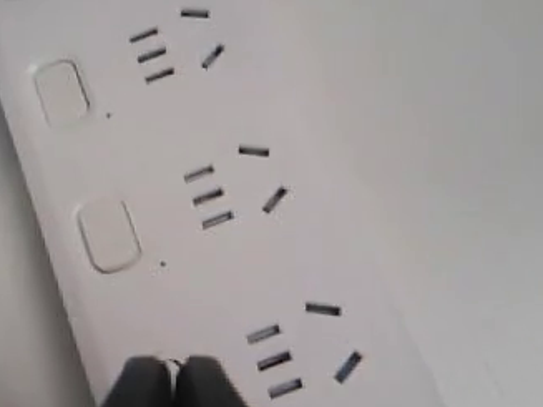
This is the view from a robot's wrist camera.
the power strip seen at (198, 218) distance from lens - 0.20 m
